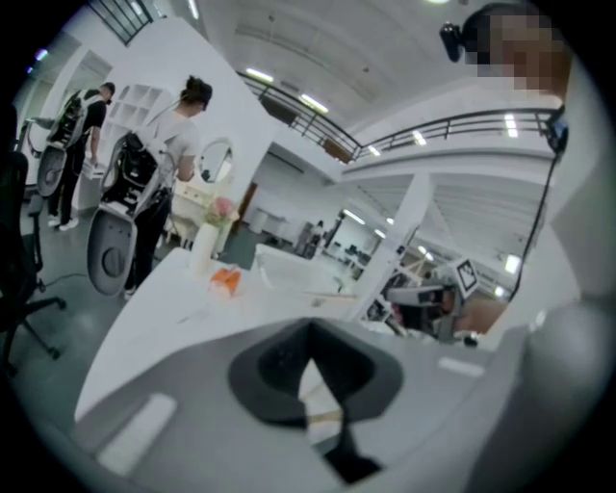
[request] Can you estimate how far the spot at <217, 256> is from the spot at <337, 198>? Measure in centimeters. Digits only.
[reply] 402.7
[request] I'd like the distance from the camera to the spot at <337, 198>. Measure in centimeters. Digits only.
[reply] 472.5
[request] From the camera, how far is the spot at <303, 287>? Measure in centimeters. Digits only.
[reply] 68.1
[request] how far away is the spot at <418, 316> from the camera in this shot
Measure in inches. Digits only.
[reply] 8.6
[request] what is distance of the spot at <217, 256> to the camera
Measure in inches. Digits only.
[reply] 76.4
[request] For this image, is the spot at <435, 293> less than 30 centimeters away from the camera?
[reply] yes
